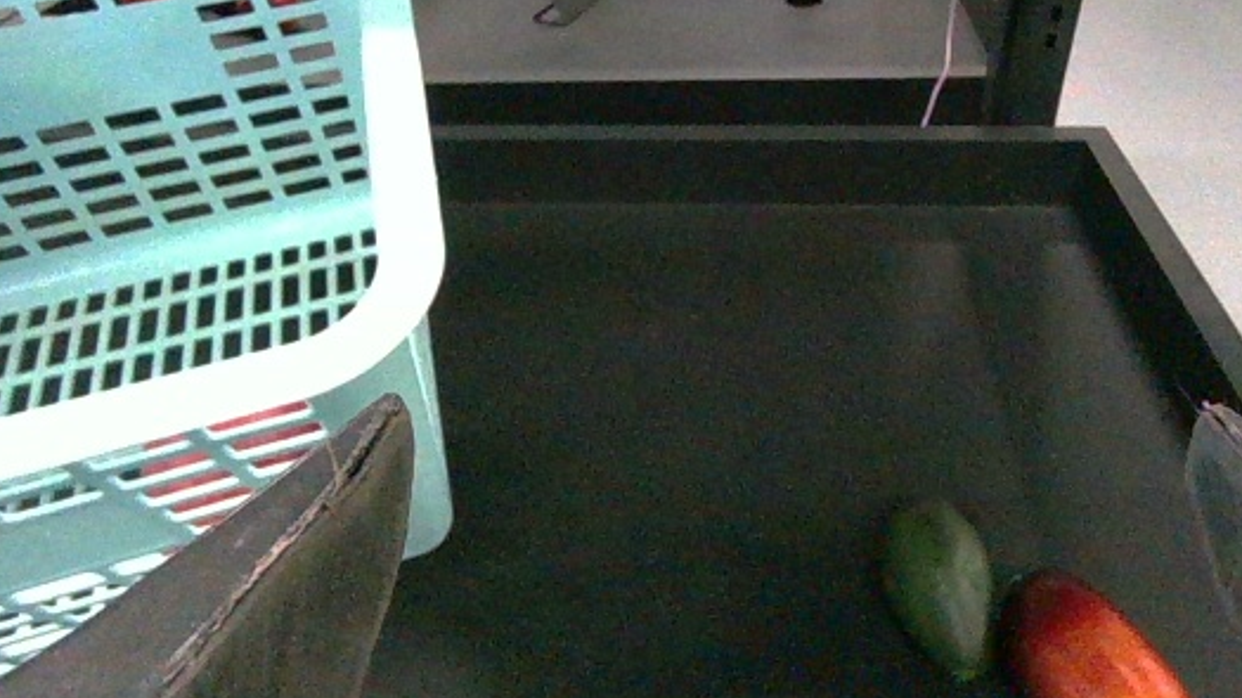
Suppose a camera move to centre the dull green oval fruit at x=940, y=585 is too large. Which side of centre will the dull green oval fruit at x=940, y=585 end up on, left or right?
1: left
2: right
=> 1: left
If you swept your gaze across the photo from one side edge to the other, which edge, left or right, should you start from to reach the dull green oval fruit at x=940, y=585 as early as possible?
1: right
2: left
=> 1: right
